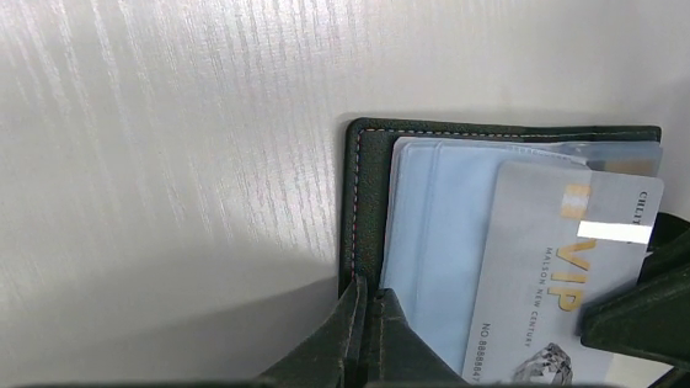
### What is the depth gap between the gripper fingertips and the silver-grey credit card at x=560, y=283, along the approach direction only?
0.010 meters.

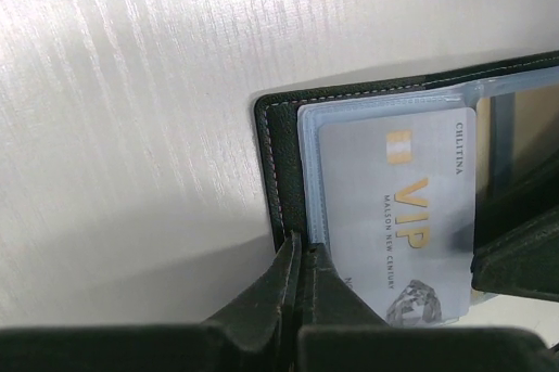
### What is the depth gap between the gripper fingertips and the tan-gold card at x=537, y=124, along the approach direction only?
0.052 meters.

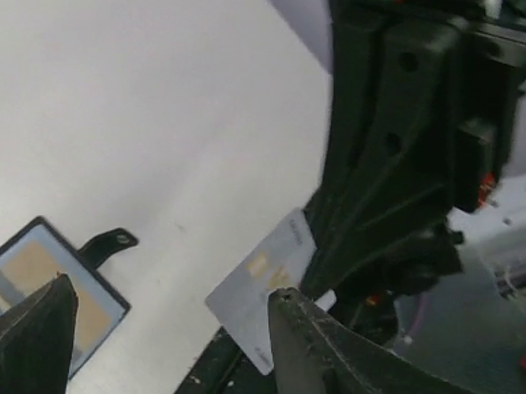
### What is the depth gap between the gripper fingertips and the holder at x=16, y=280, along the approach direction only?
0.133 meters.

